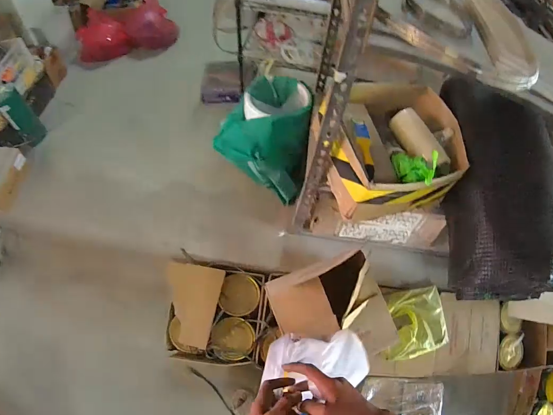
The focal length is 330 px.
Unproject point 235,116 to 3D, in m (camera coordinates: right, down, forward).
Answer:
(-0.147, -0.338, 1.166)

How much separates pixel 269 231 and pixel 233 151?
1.252 feet

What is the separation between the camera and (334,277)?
100.2cm

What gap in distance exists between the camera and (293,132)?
45.42 inches

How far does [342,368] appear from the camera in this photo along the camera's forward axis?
57.1 centimetres

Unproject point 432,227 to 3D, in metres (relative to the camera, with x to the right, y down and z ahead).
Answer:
(0.590, 0.069, 1.129)

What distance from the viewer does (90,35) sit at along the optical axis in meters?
1.544

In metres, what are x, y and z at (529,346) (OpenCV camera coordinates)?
(1.204, 0.615, 1.067)

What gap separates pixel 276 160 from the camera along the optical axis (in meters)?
1.123

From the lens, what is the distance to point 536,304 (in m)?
1.131

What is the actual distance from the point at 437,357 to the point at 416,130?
2.800ft

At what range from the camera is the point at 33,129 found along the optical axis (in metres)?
1.325

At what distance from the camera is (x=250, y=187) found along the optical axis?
134.6 centimetres

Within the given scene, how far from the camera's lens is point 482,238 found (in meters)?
0.731

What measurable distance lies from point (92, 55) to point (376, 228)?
1775 millimetres
